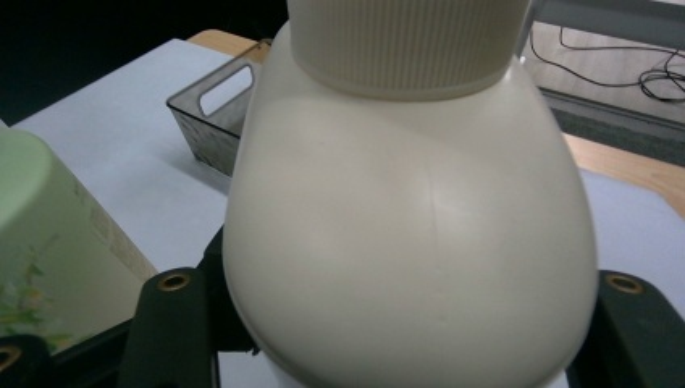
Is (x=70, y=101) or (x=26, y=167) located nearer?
(x=26, y=167)

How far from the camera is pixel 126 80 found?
516 mm

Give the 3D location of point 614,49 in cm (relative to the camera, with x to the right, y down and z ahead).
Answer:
(138.2, -73.0, 176.5)

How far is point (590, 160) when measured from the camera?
1.351ft

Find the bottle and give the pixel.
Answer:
(411, 219)

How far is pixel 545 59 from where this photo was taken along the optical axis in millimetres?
1721

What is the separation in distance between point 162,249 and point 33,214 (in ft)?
0.665

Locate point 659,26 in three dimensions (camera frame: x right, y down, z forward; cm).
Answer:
(116.9, -61.3, 128.7)

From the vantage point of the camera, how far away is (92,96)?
49.1cm

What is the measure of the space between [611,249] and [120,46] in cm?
152.2

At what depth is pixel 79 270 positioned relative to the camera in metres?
0.158

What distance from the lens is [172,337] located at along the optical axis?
0.209 ft

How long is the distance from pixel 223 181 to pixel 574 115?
1.546 m

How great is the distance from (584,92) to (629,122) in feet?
0.737

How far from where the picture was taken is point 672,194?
0.371 metres

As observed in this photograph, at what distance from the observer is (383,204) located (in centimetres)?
6.4

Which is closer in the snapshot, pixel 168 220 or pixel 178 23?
pixel 168 220

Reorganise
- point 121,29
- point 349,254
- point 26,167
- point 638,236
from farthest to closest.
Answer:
point 121,29, point 638,236, point 26,167, point 349,254
